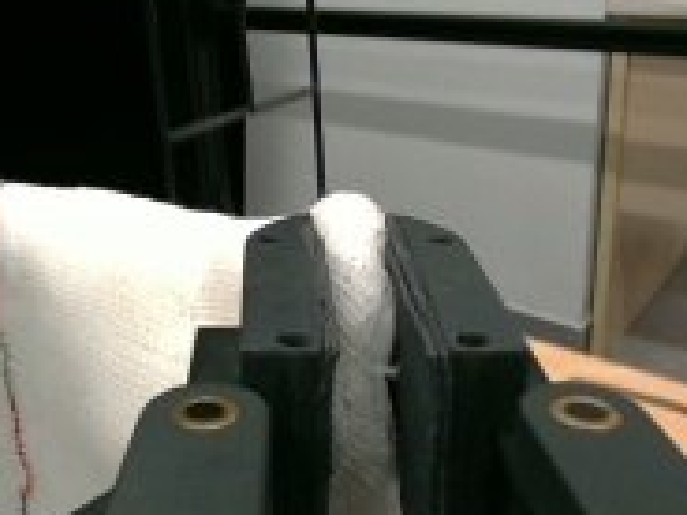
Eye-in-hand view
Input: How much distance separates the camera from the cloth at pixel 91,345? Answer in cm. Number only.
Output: 14.2
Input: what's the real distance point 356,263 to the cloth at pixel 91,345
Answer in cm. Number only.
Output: 6.5
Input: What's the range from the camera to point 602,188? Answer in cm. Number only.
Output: 151.4
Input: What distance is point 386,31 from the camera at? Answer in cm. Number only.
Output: 128.1
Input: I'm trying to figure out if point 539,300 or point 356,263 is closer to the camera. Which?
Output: point 356,263
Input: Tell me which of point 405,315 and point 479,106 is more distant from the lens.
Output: point 479,106
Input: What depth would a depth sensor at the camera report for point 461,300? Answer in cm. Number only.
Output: 8.6
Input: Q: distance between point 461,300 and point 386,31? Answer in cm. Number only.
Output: 125.0
